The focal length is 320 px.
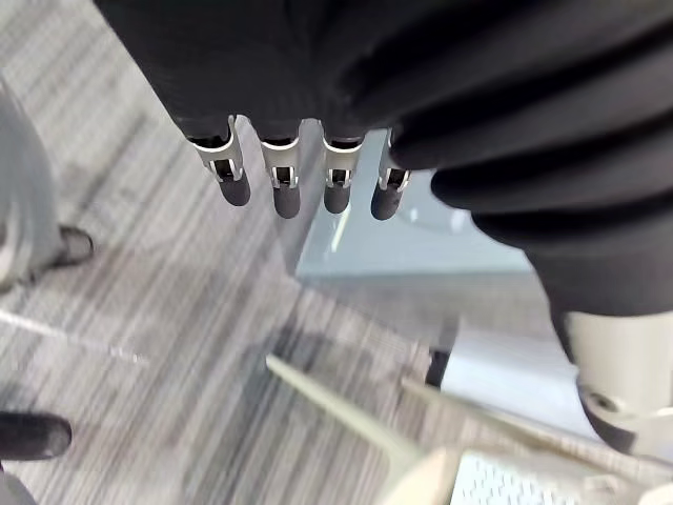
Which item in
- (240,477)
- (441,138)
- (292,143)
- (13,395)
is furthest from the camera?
(240,477)

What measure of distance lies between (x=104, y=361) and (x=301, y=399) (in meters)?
0.382

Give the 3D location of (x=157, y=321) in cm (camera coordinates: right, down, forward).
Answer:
(-33.2, 10.2, 56.2)

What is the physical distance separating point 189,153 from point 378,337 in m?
0.598

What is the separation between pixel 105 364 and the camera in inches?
20.69

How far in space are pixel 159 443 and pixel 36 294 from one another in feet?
1.051

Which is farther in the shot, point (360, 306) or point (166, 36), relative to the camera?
point (360, 306)

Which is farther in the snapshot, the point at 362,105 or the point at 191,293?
the point at 191,293

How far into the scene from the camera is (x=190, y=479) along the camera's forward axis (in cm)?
59.6

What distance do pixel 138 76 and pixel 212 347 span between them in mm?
506

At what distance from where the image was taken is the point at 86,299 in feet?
1.673

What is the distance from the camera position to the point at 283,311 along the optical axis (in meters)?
0.684

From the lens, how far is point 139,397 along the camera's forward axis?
21.68 inches

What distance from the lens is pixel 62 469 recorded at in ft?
1.625

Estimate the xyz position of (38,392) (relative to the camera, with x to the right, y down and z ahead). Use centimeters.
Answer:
(-47.0, 19.8, 48.1)

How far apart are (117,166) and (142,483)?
0.550 metres

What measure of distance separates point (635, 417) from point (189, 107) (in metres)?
0.251

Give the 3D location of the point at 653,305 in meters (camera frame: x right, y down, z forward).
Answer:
(0.110, 0.015, 0.111)

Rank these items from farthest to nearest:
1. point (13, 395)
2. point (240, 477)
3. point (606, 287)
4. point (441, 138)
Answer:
point (240, 477)
point (13, 395)
point (606, 287)
point (441, 138)

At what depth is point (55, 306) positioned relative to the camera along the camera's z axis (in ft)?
1.605

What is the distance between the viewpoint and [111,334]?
0.529 meters

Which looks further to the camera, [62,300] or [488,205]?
[62,300]

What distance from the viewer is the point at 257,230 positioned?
0.653 metres
